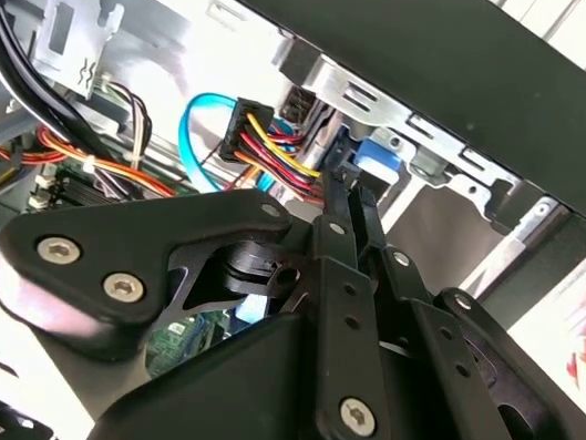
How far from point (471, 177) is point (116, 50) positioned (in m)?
0.25

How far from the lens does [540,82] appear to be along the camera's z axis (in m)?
0.13

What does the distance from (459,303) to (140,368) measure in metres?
0.08

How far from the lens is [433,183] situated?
16.4 centimetres

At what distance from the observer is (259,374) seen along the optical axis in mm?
71

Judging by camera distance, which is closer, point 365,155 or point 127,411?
point 127,411

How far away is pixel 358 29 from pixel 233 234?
0.07m

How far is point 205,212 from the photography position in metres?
0.10

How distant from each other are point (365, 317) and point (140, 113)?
227 mm

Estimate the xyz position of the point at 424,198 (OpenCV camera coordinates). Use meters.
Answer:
(0.092, -0.015, 0.302)

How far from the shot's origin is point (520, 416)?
9.4 cm

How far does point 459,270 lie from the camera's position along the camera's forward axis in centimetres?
19.9

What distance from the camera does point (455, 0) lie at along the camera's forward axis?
0.398 ft

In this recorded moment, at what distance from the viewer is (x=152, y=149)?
332 millimetres

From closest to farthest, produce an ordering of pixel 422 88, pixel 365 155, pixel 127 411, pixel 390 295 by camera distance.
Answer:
pixel 127 411
pixel 390 295
pixel 422 88
pixel 365 155

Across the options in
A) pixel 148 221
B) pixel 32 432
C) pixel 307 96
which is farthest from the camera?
pixel 32 432

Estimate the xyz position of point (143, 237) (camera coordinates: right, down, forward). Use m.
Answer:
(-0.028, 0.003, 0.083)

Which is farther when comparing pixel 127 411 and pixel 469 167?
pixel 469 167

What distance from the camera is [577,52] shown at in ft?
0.94

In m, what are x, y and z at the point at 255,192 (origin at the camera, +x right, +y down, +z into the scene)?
(-0.010, -0.007, 0.118)

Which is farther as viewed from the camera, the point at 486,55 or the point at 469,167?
the point at 469,167

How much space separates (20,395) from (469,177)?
0.15 meters
